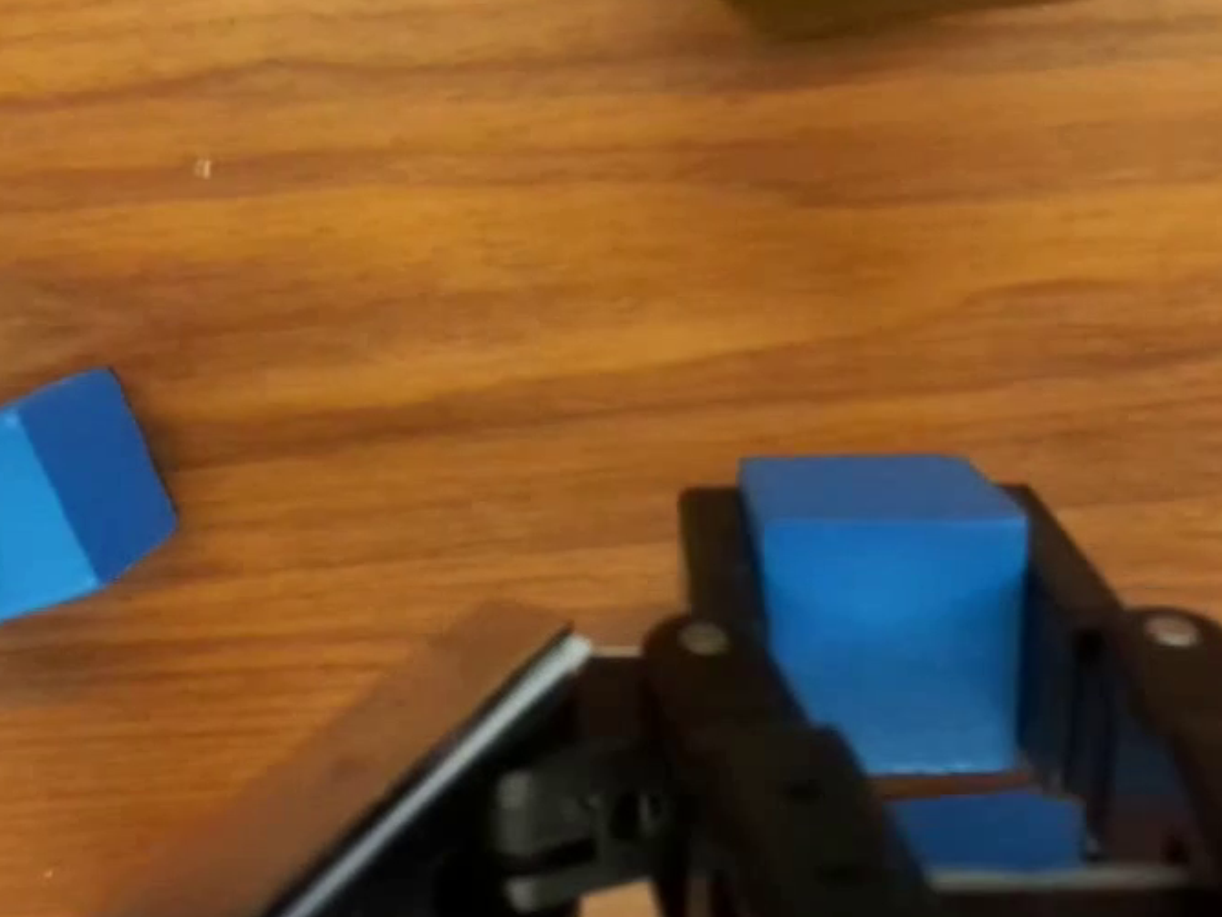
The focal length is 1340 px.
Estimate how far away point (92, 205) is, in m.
0.212
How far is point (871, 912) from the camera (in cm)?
8.3
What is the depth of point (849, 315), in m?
0.206
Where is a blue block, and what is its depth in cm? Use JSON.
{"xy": [888, 531], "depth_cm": 14.9}
